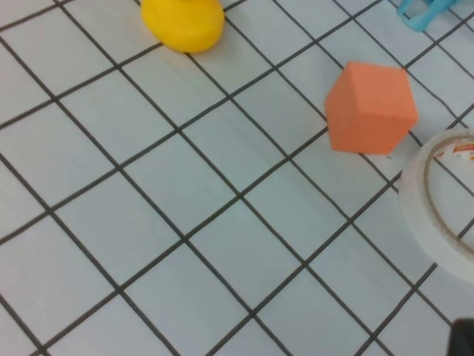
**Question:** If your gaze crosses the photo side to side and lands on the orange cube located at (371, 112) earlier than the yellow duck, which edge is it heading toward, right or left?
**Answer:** Left.

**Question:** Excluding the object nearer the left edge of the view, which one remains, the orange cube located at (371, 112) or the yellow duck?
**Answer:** The orange cube.

